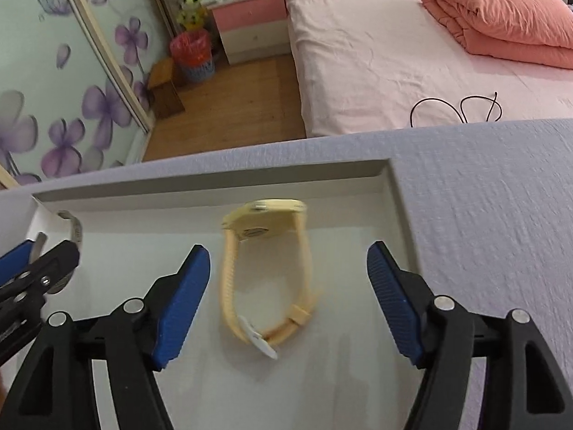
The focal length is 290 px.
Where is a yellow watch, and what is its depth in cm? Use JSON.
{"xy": [262, 219], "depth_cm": 15.3}
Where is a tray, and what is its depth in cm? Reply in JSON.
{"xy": [216, 181], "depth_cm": 18.3}
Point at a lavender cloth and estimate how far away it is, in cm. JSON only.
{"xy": [520, 244], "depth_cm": 14.2}
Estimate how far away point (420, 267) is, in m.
0.121
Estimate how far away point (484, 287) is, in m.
0.134
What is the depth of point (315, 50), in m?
0.903
